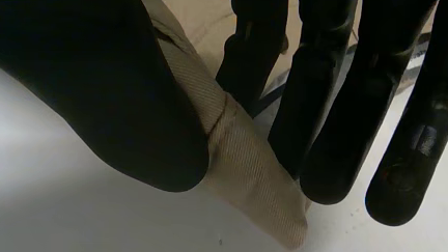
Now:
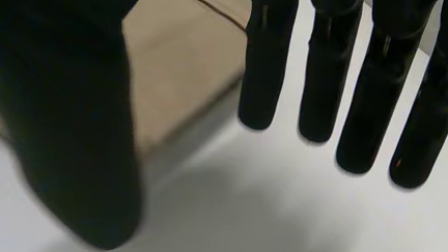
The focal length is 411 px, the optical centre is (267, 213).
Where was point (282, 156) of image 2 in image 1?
out of view
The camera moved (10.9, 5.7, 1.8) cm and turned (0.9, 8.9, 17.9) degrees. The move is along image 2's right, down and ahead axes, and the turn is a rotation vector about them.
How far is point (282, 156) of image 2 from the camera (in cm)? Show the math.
Same point in image 1: out of view, so can't triangulate
Depth ≈ 24.9 cm
